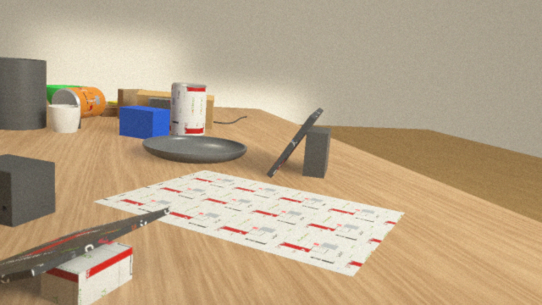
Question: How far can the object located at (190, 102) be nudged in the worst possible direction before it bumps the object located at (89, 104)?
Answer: ~8.7 inches.

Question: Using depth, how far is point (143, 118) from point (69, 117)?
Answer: ~5.6 inches.

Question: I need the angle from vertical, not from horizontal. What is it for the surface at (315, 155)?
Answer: ~0°.

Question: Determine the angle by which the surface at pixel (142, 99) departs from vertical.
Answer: ~18°.

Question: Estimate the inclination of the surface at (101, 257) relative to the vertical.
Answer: ~89°.

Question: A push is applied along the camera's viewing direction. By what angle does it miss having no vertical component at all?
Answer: ~11°.

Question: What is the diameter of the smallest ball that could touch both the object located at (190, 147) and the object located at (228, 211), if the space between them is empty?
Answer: ~0.9 inches.

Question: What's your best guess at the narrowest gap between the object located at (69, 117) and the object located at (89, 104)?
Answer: ~3.8 inches.

